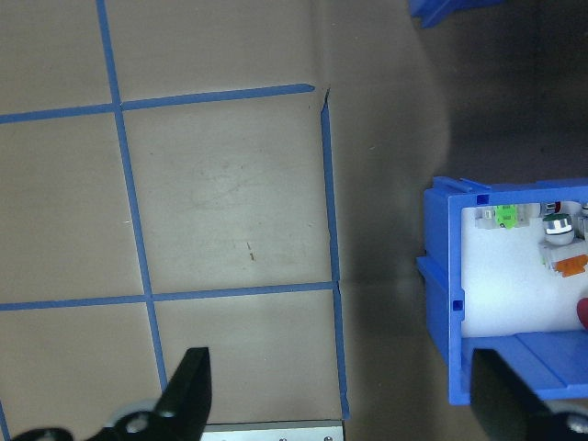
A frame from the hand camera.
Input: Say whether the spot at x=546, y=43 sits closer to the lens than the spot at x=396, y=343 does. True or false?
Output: True
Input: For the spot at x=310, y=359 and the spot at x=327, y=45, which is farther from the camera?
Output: The spot at x=310, y=359
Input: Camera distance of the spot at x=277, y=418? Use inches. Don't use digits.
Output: Twenty-three inches
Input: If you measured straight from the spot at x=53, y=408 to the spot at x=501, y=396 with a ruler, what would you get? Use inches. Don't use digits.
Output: Twenty-six inches
